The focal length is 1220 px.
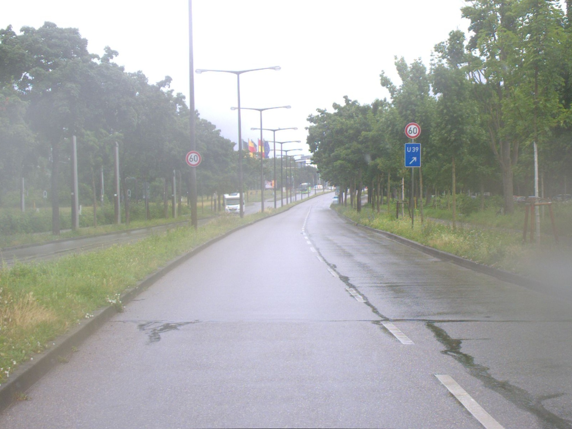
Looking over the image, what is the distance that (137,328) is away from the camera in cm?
1473

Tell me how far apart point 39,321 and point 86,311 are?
219 centimetres

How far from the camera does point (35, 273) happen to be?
19301 mm

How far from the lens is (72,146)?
72635mm

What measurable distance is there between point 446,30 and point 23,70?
23490 mm

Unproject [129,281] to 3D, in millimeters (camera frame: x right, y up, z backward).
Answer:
(-2438, -1040, -19032)

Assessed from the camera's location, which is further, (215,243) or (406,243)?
(406,243)

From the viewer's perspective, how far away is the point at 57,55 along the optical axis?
60.5 metres

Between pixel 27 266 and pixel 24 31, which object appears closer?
pixel 27 266

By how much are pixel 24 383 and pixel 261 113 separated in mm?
37876

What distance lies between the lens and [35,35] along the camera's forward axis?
6121cm

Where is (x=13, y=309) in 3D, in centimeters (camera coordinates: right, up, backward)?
(-279, -96, -1255)

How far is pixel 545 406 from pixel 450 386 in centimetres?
95

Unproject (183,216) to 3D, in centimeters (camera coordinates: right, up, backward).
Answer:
(-391, -6, -4672)

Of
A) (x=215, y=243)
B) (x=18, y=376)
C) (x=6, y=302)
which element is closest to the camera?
(x=18, y=376)

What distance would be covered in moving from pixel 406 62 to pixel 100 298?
32022 millimetres

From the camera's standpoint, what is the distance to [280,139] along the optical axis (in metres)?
46.9

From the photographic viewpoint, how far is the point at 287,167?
47.0 meters

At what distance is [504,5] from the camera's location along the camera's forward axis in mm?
63171

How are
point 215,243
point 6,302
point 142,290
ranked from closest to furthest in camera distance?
point 6,302 < point 142,290 < point 215,243

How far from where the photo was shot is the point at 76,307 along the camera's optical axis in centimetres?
1372

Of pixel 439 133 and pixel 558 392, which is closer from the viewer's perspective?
pixel 558 392

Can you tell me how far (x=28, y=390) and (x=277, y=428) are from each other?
7.55 feet
